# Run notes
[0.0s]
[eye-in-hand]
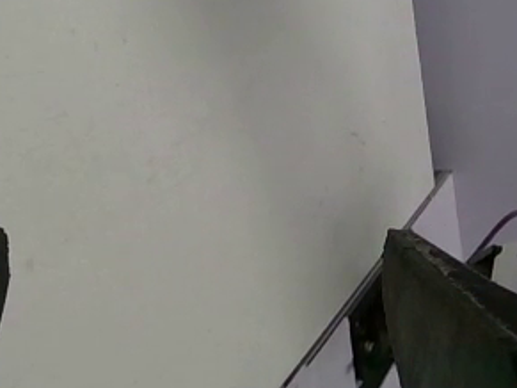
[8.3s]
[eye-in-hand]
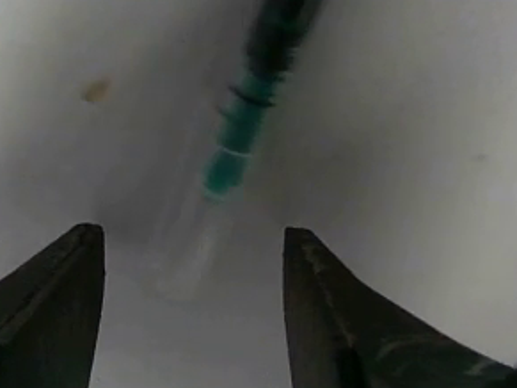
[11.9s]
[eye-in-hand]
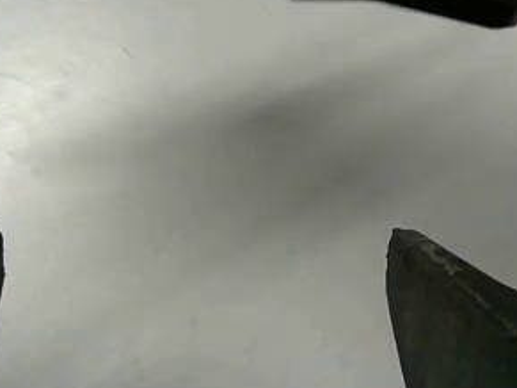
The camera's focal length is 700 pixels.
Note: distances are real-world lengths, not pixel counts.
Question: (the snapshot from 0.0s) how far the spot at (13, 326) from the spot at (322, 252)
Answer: Around 13.5 inches.

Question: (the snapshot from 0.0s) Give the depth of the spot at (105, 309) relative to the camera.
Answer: It's roughly 15.0 inches from the lens.

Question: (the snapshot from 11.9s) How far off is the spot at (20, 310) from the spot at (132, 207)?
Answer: 3.0 inches

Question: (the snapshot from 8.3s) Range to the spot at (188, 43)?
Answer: Looks like 5.0 inches.

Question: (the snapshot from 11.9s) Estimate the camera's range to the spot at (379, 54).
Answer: That's 17.4 inches.

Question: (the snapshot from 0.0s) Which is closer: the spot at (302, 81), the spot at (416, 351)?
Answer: the spot at (416, 351)

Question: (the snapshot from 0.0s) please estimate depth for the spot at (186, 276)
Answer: The camera is 17.6 inches from the spot at (186, 276).

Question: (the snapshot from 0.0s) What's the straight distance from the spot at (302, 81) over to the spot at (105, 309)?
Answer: Around 11.4 inches, point to point.

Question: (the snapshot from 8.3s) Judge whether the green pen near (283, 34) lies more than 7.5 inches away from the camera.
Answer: No

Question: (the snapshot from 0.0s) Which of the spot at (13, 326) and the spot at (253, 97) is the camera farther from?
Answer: The spot at (253, 97) is deeper.

